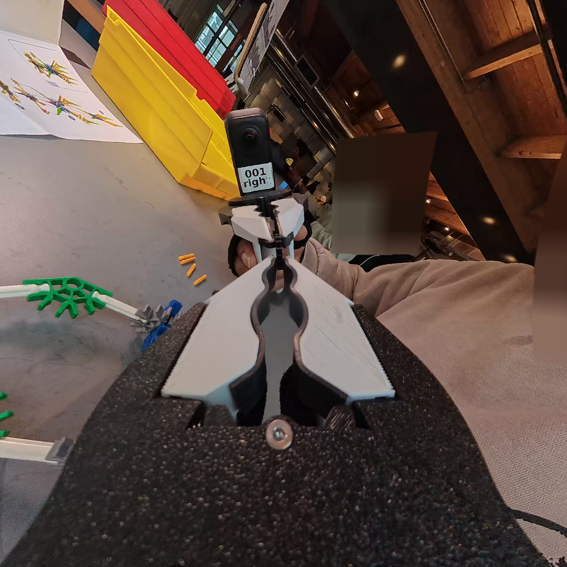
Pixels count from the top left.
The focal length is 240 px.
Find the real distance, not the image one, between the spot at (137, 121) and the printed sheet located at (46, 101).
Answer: 15.0 centimeters.
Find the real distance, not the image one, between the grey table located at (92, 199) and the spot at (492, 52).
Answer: 457.1 centimeters.
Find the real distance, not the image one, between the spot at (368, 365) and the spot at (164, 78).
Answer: 48.5 centimeters.
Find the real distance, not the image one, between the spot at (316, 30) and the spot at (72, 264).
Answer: 699.3 centimeters.
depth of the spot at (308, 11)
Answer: 448.5 centimeters.
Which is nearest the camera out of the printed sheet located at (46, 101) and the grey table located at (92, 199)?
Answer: The grey table.
